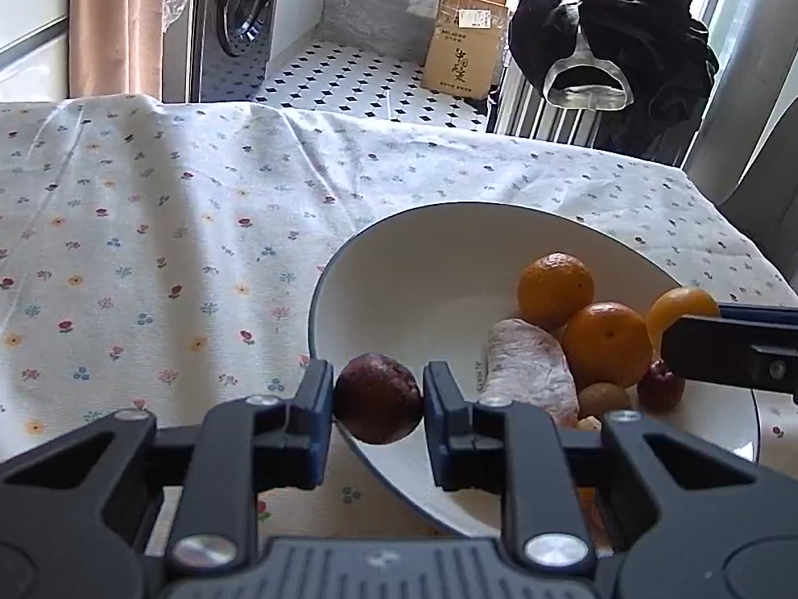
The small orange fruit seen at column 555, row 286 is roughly 4.0 centimetres across.
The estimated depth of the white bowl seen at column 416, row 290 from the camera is 28.6 centimetres.
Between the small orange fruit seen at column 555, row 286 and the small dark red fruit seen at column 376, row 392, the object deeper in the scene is the small orange fruit.
